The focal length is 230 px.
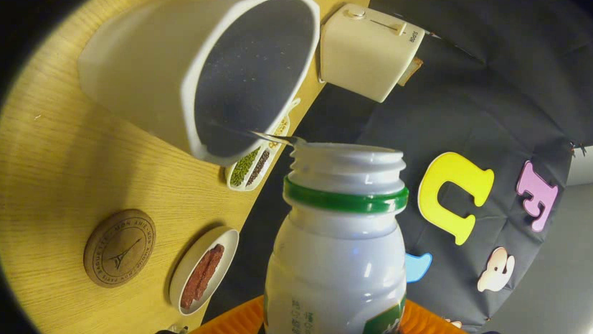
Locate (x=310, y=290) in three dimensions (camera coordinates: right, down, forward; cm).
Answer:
(0.4, 4.5, 6.6)

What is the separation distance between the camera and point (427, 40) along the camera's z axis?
0.614 meters

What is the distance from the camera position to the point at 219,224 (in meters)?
0.399

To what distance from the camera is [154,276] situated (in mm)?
235

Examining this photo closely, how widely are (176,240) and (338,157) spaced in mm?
289

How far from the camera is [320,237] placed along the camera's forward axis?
71 millimetres

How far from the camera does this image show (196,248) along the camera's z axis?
288 millimetres

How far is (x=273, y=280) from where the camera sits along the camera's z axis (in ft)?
0.254

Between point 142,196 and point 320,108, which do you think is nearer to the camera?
point 142,196

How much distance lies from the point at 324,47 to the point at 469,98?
568 millimetres

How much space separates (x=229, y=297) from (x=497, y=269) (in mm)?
1058

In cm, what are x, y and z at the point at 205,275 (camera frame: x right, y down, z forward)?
(-15.9, 19.6, 33.0)

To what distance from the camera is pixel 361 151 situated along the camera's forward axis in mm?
70

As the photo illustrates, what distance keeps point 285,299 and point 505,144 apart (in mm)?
911

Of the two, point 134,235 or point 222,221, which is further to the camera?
point 222,221

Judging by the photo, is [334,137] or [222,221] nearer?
[222,221]

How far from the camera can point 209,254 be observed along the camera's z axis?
330mm

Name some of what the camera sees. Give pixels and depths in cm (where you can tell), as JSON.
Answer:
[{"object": "reddish filling", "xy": [204, 270], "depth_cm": 32.3}, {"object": "bottle", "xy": [337, 277], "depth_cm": 6.5}, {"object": "cream-coloured box", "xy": [369, 51], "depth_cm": 32.8}, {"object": "wooden table", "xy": [68, 169]}, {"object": "white cup", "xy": [204, 69]}, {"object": "round coaster", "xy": [120, 248]}]
